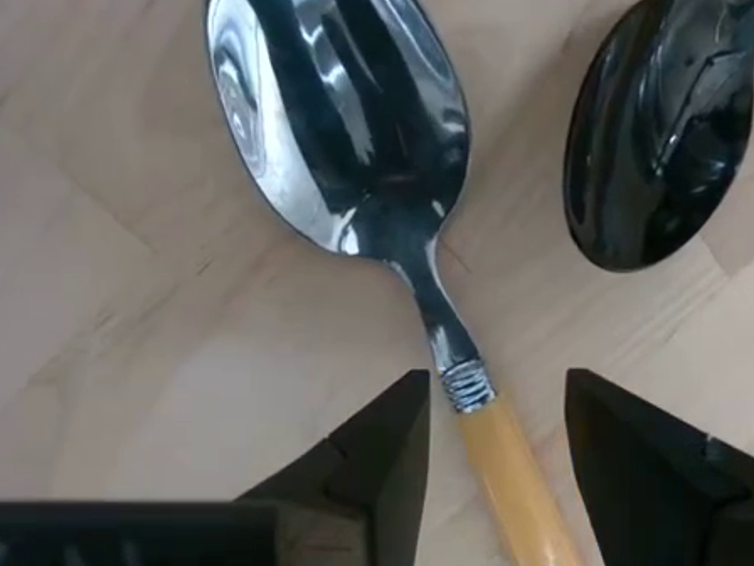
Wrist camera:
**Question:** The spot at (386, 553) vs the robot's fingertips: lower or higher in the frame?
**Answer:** lower

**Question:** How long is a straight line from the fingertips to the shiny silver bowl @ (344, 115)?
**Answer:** 0.060 meters

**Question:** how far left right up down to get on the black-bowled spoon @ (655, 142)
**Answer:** right 0.026 meters, up 0.047 meters

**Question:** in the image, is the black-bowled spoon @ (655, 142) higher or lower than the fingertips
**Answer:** higher

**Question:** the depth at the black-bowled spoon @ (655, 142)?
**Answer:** 0.095 meters

